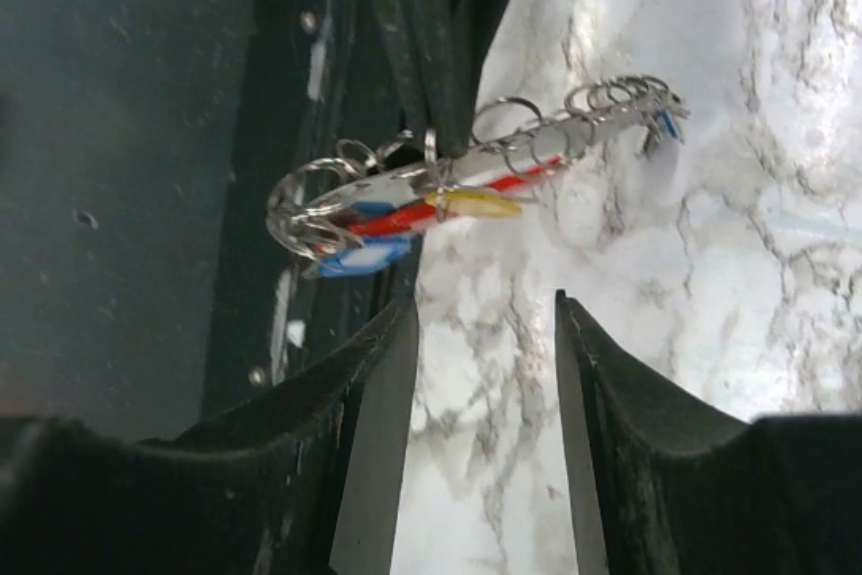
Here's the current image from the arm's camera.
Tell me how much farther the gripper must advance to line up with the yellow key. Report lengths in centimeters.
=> 4.7
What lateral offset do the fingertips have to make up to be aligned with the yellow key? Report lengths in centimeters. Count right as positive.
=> -0.8
